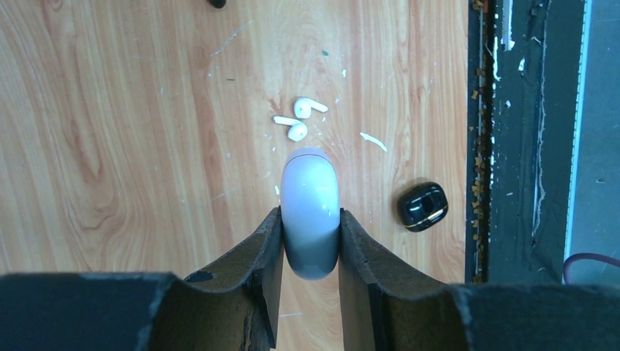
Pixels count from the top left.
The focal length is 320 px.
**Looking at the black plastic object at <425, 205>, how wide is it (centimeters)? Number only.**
5

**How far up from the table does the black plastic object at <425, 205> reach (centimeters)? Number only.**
2

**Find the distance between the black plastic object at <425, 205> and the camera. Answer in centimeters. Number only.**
32

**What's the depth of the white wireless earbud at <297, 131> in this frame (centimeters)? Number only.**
28

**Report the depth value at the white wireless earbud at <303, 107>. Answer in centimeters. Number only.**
28

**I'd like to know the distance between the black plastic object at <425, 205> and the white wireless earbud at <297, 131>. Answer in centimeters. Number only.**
15

